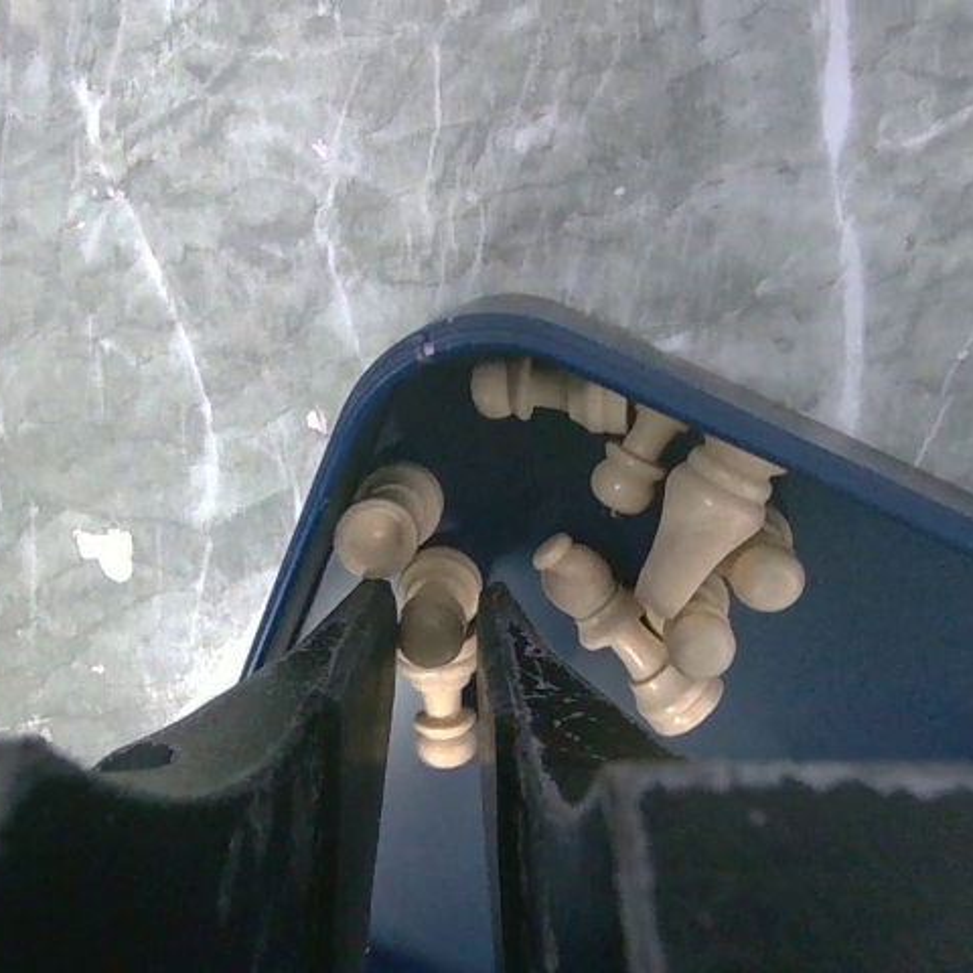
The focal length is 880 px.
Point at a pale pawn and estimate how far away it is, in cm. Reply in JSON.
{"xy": [519, 386], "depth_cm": 15.1}
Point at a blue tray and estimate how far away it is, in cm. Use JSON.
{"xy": [971, 643], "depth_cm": 16.7}
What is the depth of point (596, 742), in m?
0.08
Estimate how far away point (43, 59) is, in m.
0.16
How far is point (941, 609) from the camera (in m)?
0.17
